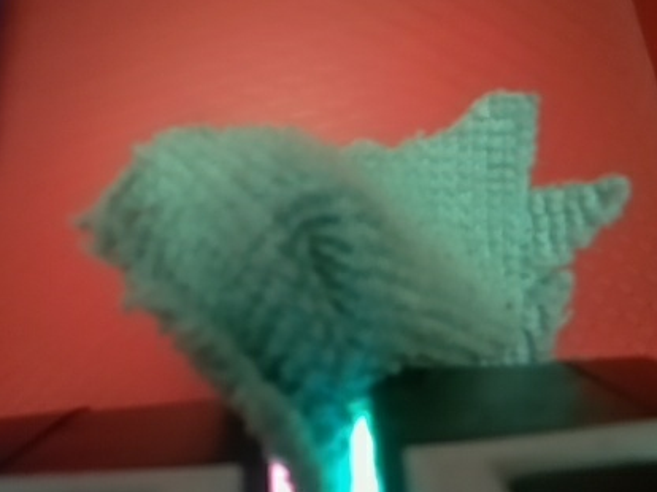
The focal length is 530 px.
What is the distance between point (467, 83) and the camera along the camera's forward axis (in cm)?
16.8

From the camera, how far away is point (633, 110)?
173mm

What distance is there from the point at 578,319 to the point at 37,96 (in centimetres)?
19.1

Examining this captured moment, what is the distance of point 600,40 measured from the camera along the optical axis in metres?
0.17

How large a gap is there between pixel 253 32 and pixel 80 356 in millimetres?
117

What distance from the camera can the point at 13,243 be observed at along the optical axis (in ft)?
0.54

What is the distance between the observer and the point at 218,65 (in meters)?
0.16

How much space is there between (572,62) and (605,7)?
2.3 centimetres

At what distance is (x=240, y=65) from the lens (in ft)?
0.54

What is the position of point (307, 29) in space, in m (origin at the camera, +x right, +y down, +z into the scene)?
(-0.007, -0.069, 0.165)

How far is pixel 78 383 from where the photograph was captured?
0.17 meters

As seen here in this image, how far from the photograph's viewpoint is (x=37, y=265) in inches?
6.47

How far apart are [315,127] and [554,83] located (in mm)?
80

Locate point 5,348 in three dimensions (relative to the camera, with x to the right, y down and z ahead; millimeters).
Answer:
(-105, 33, 165)

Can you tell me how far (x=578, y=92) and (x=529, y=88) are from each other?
0.02m

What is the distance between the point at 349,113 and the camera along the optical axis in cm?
16.7

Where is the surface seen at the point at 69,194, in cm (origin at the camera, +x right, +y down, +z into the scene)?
(-8.2, -1.6, 16.4)

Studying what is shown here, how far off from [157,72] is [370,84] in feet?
0.22
